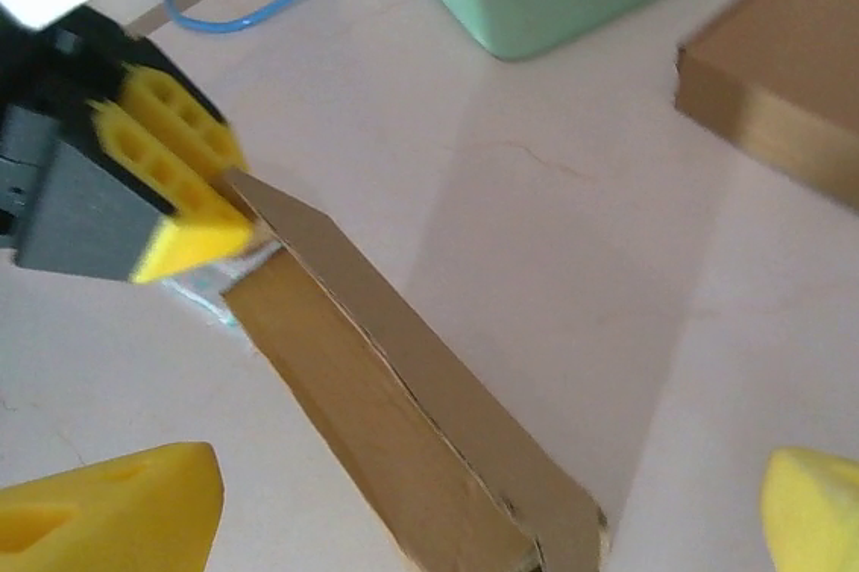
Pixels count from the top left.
How far does the cardboard seen at <380, 413> sit from the gripper fingertips?
[A] 15.4 centimeters
[B] 22.5 centimeters
[C] 10.6 centimeters

[C] 10.6 centimeters

